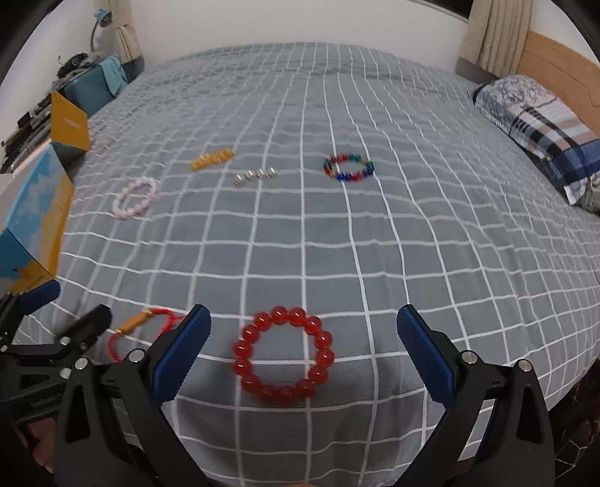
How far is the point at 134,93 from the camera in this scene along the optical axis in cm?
63.3

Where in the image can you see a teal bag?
(94, 82)

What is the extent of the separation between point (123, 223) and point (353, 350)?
300 mm

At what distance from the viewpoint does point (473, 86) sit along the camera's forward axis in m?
0.700

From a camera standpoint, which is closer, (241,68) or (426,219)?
(426,219)

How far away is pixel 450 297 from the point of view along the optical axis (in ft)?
0.621

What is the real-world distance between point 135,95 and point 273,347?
1.096 m

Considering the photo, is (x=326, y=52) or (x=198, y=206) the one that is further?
(x=326, y=52)

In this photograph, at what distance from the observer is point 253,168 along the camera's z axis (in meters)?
0.284

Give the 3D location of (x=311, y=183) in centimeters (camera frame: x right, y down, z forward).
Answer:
(0.6, -7.3, 27.1)

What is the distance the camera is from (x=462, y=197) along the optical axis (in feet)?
0.900

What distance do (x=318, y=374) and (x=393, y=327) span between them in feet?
0.235

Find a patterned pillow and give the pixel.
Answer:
(540, 124)

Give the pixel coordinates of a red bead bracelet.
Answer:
(285,354)

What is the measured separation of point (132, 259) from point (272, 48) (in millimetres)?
1066

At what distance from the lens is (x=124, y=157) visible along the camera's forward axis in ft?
1.034

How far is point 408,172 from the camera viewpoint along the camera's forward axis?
0.985ft

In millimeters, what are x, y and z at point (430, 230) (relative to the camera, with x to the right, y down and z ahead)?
(141, -16, 238)

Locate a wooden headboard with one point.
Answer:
[563, 67]

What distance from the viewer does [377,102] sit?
0.502 meters

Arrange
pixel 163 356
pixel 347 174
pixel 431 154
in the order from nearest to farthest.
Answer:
pixel 163 356 < pixel 347 174 < pixel 431 154
